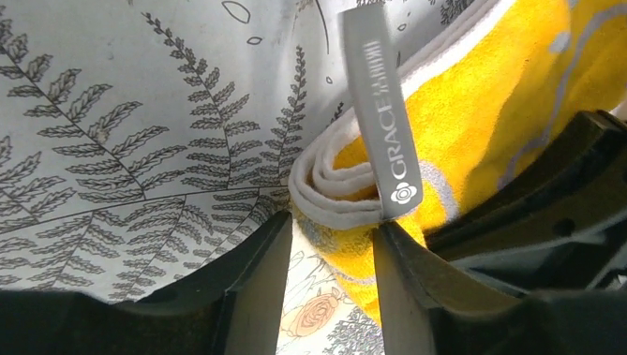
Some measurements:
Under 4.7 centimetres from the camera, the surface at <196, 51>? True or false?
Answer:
false
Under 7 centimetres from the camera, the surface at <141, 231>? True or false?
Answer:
false
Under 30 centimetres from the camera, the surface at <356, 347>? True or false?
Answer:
true
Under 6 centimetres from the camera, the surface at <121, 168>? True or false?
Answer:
false
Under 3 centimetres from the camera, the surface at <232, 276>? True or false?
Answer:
false
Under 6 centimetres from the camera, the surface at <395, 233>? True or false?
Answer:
false
